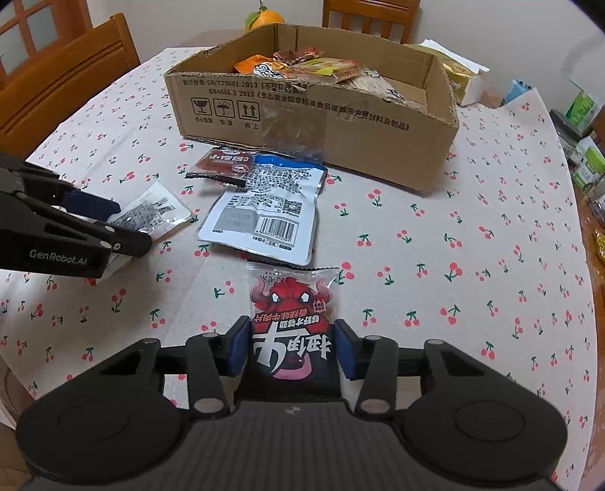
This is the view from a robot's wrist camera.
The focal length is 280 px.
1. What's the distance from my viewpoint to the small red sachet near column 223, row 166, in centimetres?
21 centimetres.
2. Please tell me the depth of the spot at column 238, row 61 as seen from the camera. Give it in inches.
The depth is 11 inches.
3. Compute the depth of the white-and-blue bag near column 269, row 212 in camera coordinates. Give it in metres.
It's about 0.19 metres away.
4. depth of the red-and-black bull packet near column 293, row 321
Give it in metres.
About 0.14 metres from the camera.
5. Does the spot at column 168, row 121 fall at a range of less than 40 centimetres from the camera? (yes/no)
yes
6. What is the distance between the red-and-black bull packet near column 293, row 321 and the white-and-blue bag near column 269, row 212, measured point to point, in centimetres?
They're about 9 centimetres apart.
